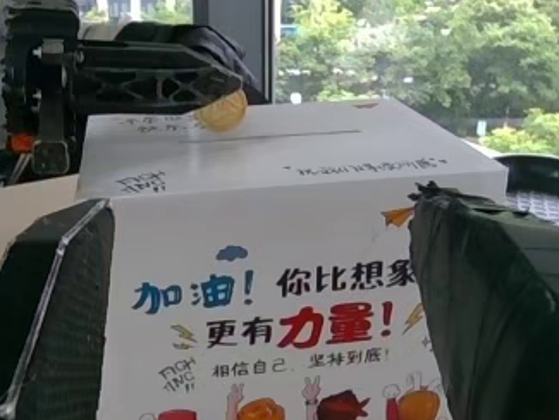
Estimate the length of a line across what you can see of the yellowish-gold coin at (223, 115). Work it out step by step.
True span ≈ 2.3 cm
Edge pixels: (201, 126), (246, 104)
Span in the image = √((246 − 201)² + (126 − 104)²) = 50 px
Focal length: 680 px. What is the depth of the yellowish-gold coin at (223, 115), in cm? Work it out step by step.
Distance from the camera = focal length × true span / span in the image = 680 × 2.3 / 50 = 31.3 cm
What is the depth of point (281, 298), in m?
0.262
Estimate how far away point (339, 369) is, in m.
0.273
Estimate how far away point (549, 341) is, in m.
0.064
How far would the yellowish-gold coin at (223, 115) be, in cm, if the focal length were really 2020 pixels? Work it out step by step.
Distance from the camera = focal length × true span / span in the image = 2020 × 2.3 / 50 = 92.9 cm
